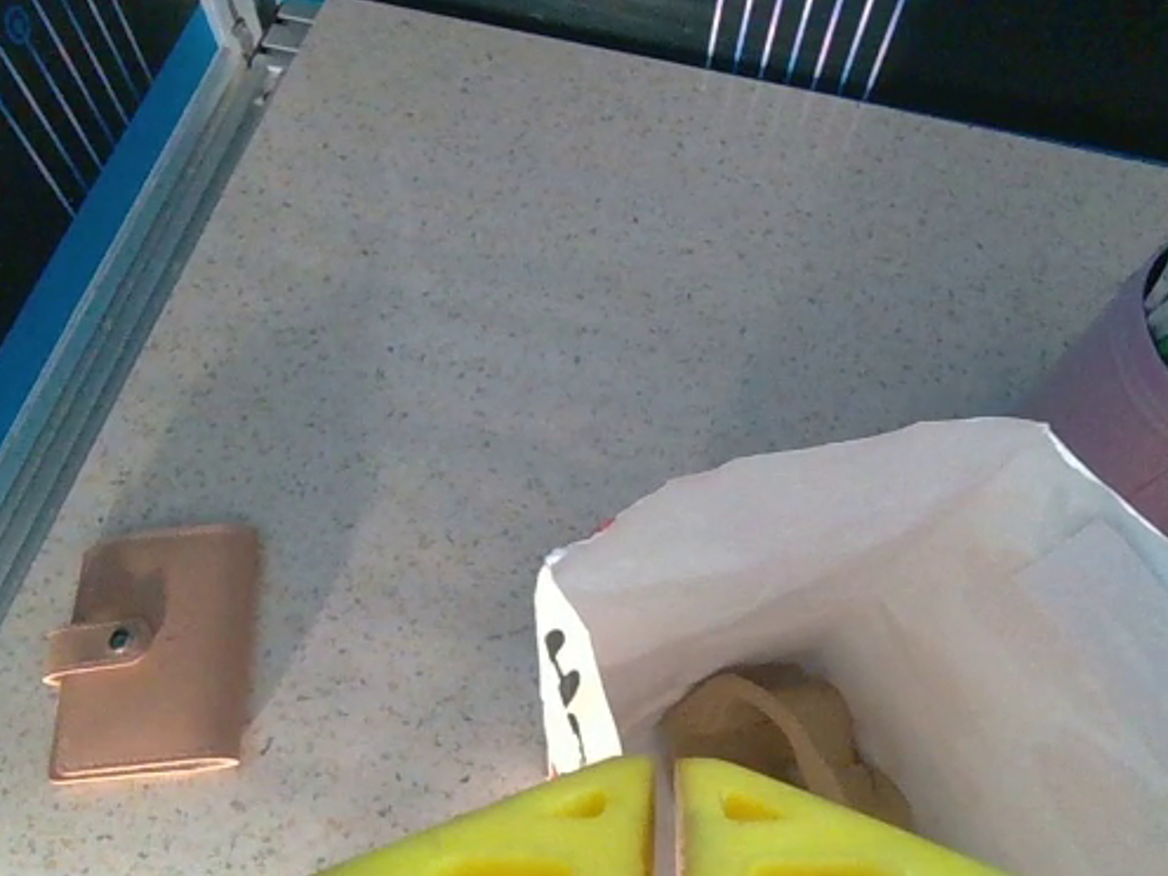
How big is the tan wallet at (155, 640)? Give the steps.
Actual span ≈ 10.6 cm
Endpoints: (150, 532), (162, 770)
Apparent span = √((162 - 150)² + (770 - 532)²) = 238 px
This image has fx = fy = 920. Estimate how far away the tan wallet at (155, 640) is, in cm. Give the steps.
Depth = focal length · actual span / apparent span = 920 · 10.6 / 238 = 41.0 cm
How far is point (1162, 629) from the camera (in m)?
0.192
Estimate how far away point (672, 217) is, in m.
0.549
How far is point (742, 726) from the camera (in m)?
0.349
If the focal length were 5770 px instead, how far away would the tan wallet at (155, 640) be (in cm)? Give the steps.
Depth = focal length · actual span / apparent span = 5770 · 10.6 / 238 = 257.0 cm
